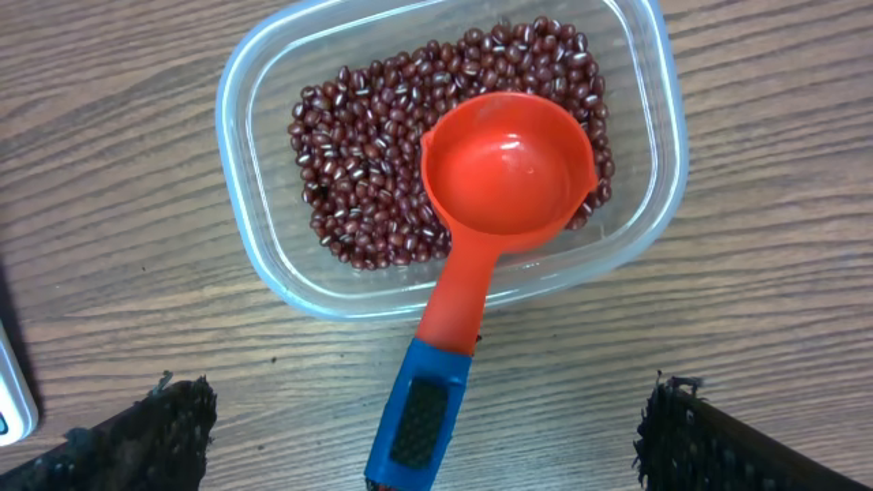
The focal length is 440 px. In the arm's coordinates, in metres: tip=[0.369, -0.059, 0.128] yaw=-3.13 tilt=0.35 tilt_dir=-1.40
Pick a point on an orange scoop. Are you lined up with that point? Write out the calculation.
Orange scoop: at (508, 158)
Where the gripper would land: (442, 336)
Gap right in the image ≈ 0.025 m
Gap up in the image ≈ 0.063 m
Image right, in the arm's axes = (cos(yaw), sin(yaw)) = (cos(-3.13), sin(-3.13)) = (-1.000, -0.012)
Image up, in the arm's axes = (-sin(yaw), cos(yaw)) = (0.012, -1.000)
Move = gap right × image right + gap up × image up = 0.025 × (-1.000, -0.012) + 0.063 × (0.012, -1.000) = (-0.024, -0.063) m
Goal = tip + move = (0.369, -0.059) + (-0.024, -0.063) = (0.345, -0.122) m
Length of the move = √((-0.024)² + (-0.063)²) = 0.067 m
Lined up (within 0.02 m)? 0.067 ≥ 0.02, so no
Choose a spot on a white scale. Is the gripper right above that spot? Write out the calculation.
White scale: at (22, 427)
Where the gripper would land: (442, 336)
Gap right in the image ≈ -0.234 m
Gap up in the image ≈ -0.079 m
Image right, in the arm's axes = (cos(yaw), sin(yaw)) = (cos(-3.13), sin(-3.13)) = (-1.000, -0.012)
Image up, in the arm's axes = (-sin(yaw), cos(yaw)) = (0.012, -1.000)
Move = gap right × image right + gap up × image up = -0.234 × (-1.000, -0.012) + (-0.079) × (0.012, -1.000) = (0.233, 0.082) m
Goal = tip + move = (0.369, -0.059) + (0.233, 0.082) = (0.602, 0.023) m
Length of the move = √(0.233² + 0.082²) = 0.247 m
Lined up (within 0.02 m)? 0.247 ≥ 0.02, so no
